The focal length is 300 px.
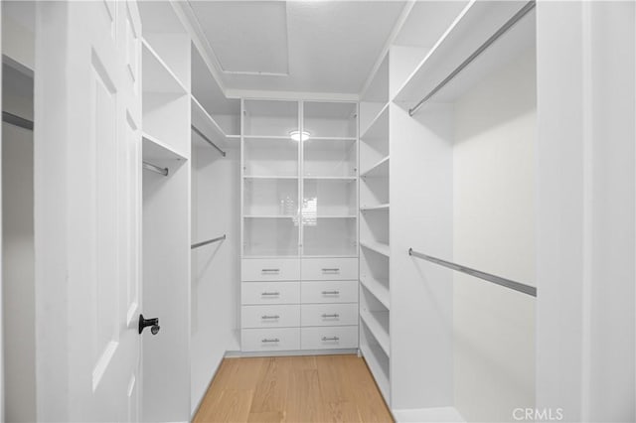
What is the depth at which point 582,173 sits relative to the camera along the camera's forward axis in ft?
1.89

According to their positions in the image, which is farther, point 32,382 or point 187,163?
point 187,163

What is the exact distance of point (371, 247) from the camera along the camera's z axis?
91.1 inches

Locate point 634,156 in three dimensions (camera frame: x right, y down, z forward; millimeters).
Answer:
(567, -99, 531)

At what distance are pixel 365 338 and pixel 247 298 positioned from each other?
1100 mm

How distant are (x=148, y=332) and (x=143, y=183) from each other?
83cm

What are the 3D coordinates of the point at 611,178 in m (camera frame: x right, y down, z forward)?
(0.54, -0.06, 0.55)

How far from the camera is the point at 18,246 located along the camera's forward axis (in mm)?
718

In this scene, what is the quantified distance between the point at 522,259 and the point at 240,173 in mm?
2310

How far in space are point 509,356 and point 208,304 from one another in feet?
8.36

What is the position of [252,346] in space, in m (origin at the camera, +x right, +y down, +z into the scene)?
(-0.57, 1.19, 2.62)

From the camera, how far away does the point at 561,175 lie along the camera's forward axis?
0.62 m

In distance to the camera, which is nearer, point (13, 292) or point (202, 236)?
point (13, 292)

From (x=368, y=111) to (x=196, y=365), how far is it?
2.62m

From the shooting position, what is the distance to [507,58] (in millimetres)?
1377

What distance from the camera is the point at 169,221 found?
5.49ft

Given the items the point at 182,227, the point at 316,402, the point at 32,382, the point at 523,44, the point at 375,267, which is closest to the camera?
the point at 32,382

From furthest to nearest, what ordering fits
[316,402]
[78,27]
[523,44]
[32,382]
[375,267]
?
1. [375,267]
2. [316,402]
3. [523,44]
4. [32,382]
5. [78,27]

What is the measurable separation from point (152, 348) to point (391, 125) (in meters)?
1.92

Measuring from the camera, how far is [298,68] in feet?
7.38

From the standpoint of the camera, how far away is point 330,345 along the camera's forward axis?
265 centimetres

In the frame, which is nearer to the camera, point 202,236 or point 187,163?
point 187,163

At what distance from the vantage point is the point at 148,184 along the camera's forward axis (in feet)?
5.46
